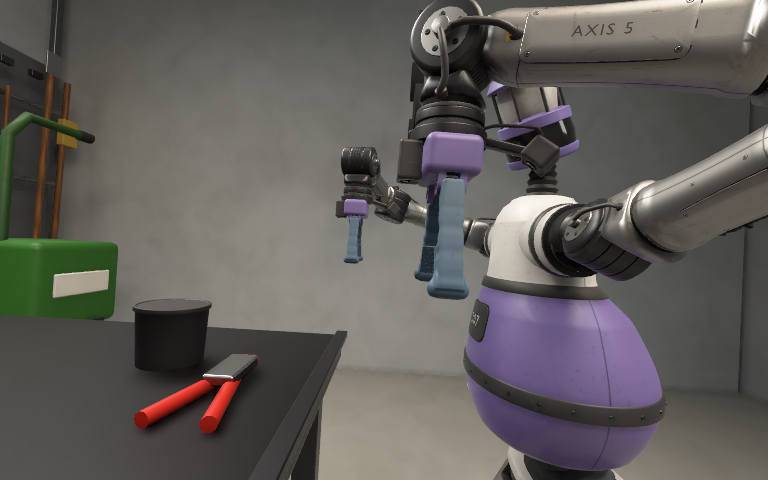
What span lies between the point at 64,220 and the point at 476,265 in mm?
3770

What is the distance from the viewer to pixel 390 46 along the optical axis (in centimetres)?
320.3

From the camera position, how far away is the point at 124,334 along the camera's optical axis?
3.225ft

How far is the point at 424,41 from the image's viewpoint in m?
0.305

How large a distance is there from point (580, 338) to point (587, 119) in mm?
3234

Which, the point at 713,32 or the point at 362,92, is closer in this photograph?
the point at 713,32

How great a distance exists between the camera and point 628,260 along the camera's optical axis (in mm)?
472

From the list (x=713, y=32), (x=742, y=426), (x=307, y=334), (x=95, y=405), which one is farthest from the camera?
(x=742, y=426)

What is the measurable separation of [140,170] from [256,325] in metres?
1.767

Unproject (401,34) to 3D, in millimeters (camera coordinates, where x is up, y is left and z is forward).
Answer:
(1869, -159, 3203)

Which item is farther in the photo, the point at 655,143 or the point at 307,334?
the point at 655,143

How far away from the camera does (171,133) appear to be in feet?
10.545

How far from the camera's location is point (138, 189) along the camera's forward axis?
10.532ft

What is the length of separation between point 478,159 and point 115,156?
3934 millimetres

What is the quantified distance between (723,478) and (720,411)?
45.88 inches

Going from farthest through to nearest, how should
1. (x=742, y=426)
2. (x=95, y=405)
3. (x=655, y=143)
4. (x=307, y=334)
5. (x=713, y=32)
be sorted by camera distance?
(x=655, y=143), (x=742, y=426), (x=307, y=334), (x=95, y=405), (x=713, y=32)

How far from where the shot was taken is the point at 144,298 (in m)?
3.195

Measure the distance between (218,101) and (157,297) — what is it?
73.49 inches

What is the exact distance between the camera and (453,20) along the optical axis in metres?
0.287

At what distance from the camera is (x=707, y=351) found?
3133 mm

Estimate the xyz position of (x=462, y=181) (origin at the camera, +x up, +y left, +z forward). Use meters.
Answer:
(0.046, -0.062, 0.280)

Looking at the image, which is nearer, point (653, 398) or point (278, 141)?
point (653, 398)

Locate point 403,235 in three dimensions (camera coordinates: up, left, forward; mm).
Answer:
(41, -176, 3177)
